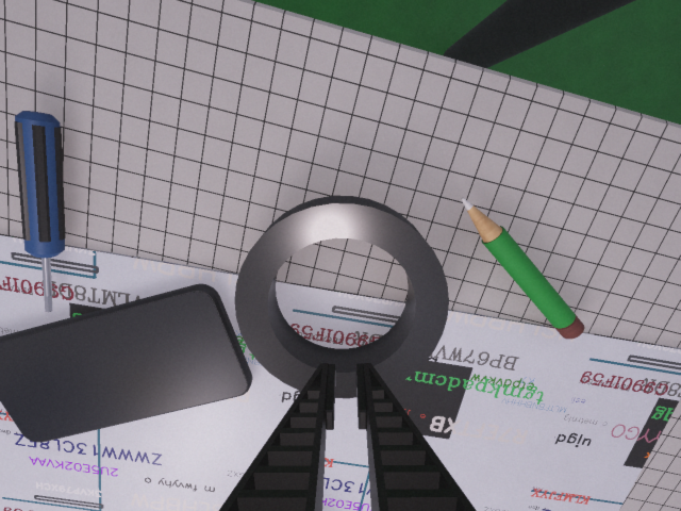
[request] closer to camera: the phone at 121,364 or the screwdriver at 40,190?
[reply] the screwdriver
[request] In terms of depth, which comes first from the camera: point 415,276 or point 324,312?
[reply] point 415,276
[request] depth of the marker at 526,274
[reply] roughly 7.8 inches
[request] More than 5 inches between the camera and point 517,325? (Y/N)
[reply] Y
